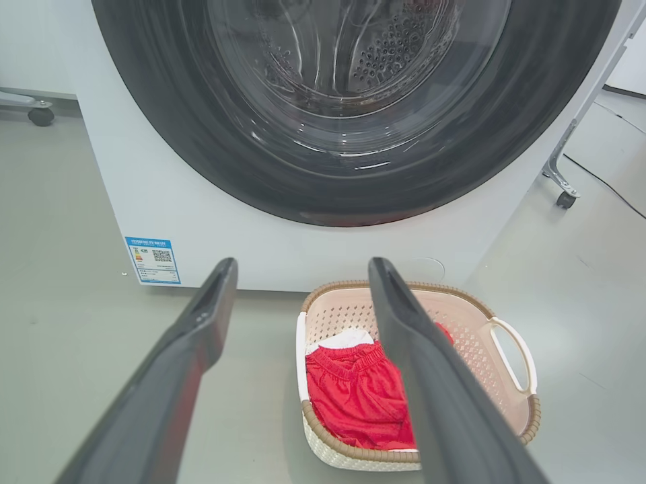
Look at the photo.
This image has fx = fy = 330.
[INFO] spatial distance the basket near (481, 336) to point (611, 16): 41.0 centimetres
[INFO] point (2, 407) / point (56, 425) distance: 8.8 centimetres
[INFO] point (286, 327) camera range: 58.7 centimetres
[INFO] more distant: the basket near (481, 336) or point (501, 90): the basket near (481, 336)
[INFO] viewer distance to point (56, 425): 40.4 centimetres
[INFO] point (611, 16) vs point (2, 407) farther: point (2, 407)
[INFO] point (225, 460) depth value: 41.9 centimetres
